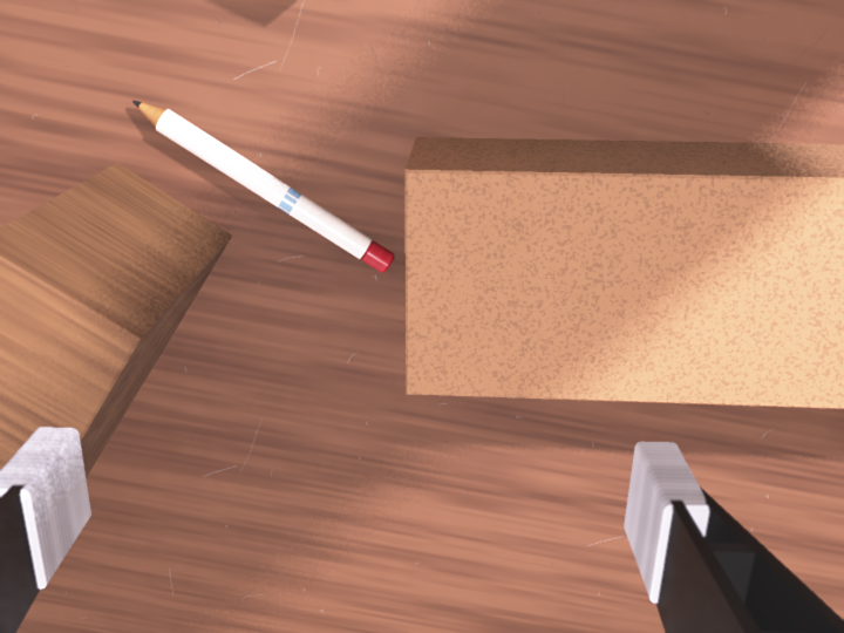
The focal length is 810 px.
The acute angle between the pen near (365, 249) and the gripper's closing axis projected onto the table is 32°.
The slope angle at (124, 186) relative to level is 90°.
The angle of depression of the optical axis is 66°.
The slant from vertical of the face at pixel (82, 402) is 90°.
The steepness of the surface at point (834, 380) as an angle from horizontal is 0°.
